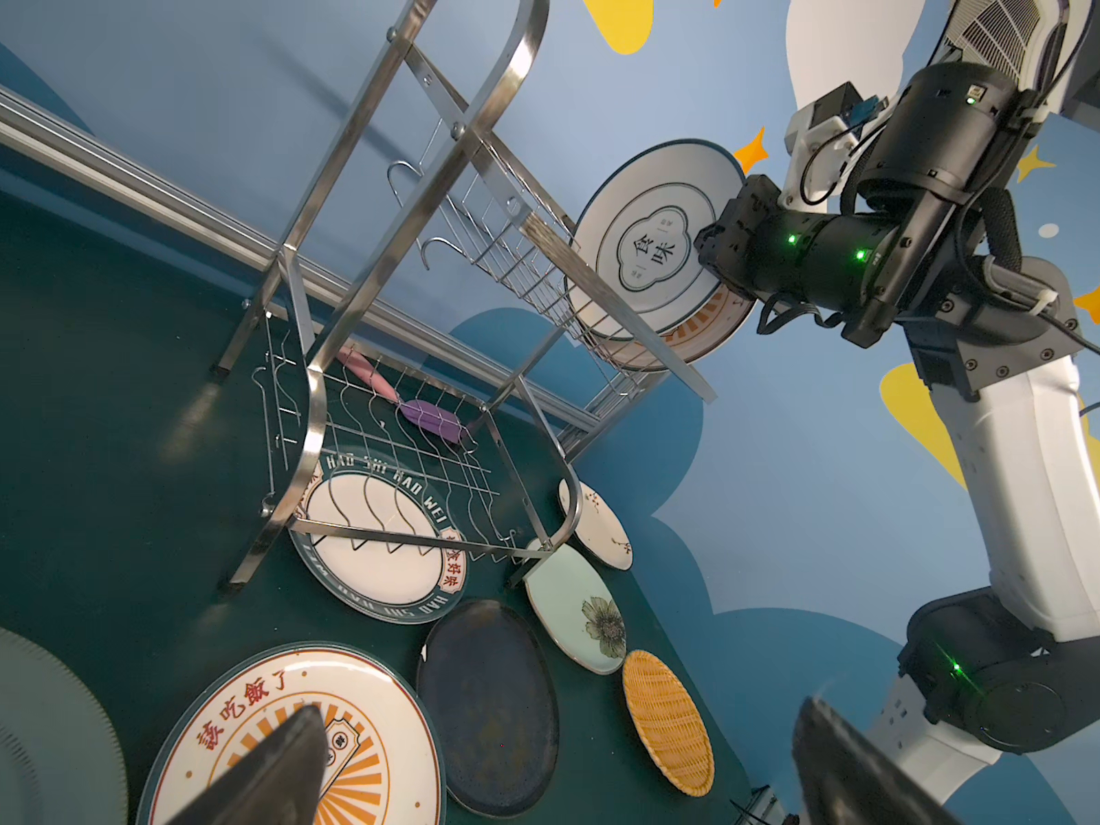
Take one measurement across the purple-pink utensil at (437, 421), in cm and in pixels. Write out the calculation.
Actual span ≈ 9.9 cm
Edges: (403, 404), (465, 435)
Apparent span = √((465 − 403)² + (435 − 404)²) = 69 px
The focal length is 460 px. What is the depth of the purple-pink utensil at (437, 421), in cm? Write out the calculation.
Distance from the camera = focal length × actual span ÷ apparent span = 460 × 9.9 ÷ 69 = 66.0 cm
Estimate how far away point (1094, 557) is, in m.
0.285
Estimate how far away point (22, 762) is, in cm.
21.8
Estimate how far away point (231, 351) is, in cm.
44.2
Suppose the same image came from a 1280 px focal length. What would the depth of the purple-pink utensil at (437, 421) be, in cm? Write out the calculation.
Distance from the camera = focal length × actual span ÷ apparent span = 1280 × 9.9 ÷ 69 = 183.7 cm
